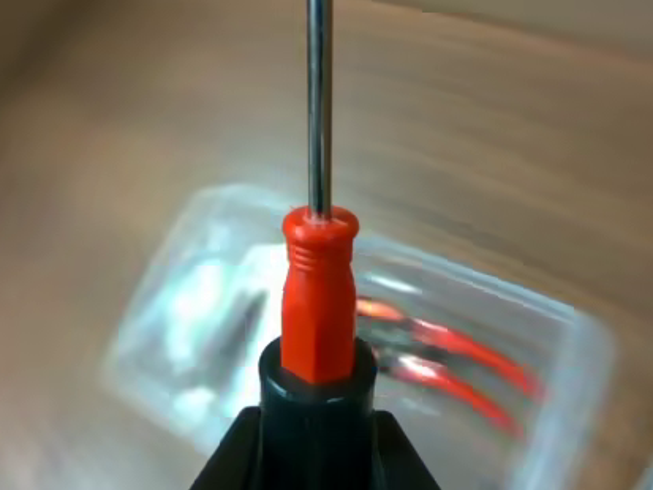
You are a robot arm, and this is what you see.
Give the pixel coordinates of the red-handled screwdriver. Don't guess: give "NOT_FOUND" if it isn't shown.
x=320, y=285

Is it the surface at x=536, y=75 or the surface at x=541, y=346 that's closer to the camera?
The surface at x=541, y=346.

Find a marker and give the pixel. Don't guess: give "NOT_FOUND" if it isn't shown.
NOT_FOUND

